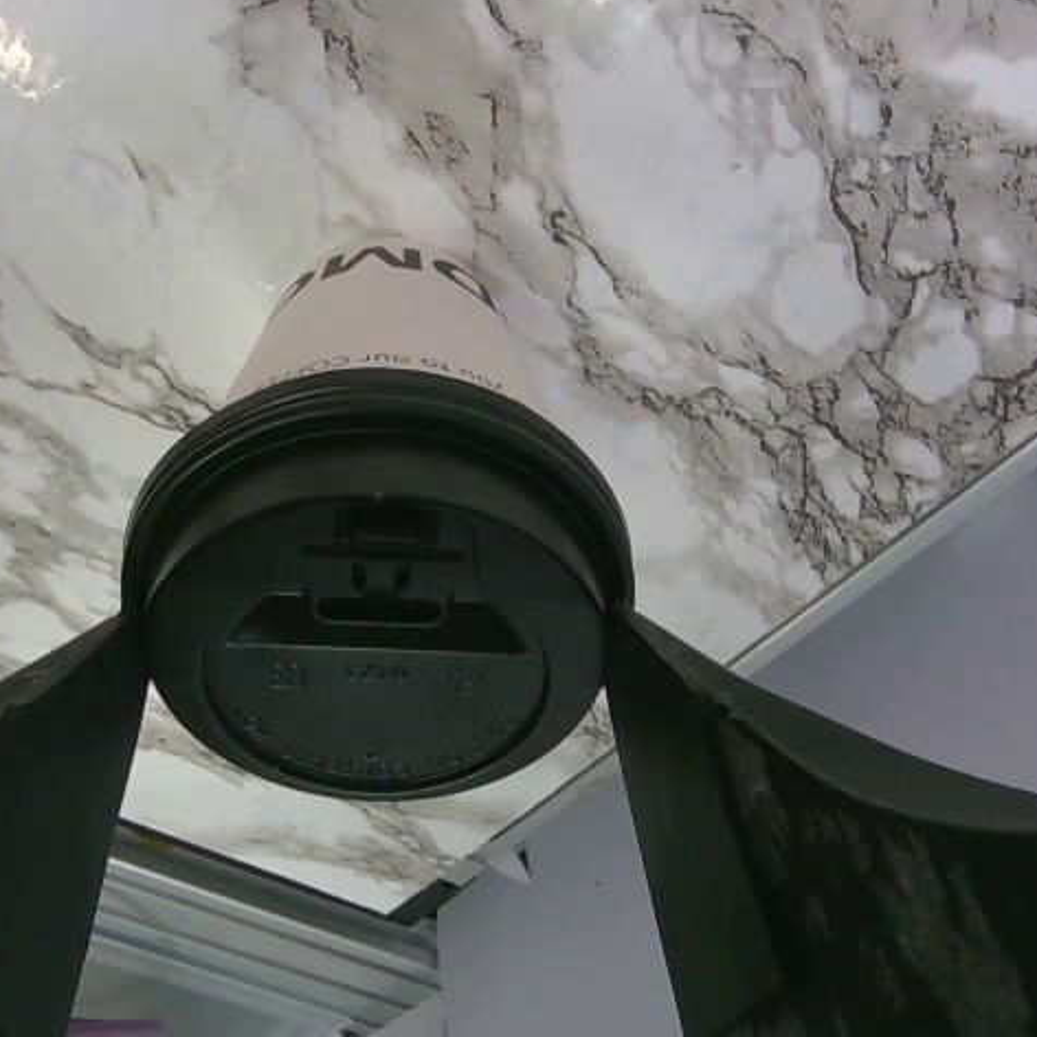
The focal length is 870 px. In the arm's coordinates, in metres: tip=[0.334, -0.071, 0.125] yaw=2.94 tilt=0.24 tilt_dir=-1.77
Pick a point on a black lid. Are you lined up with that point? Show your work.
Black lid: pixel (381, 565)
Where the gripper would land: (372, 628)
Offset right in the picture ≈ 0.002 m
Offset up in the picture ≈ 0.022 m
Picture right, in the arm's axes = (cos(yaw), sin(yaw)) = (cos(2.94), sin(2.94)) = (-0.980, 0.200)
Picture up, in the arm's axes = (-sin(yaw), cos(yaw)) = (-0.200, -0.980)
Move = offset right · picture right + offset up · picture up = 0.002 · (-0.980, 0.200) + 0.022 · (-0.200, -0.980) = (-0.006, -0.021) m
New position = tip + move = (0.334, -0.071) + (-0.006, -0.021) = (0.328, -0.092) m
Length of the move = √((-0.006)² + (-0.021)²) = 0.022 m
Lined up (within 0.02 m)? 0.022 ≥ 0.02, so no
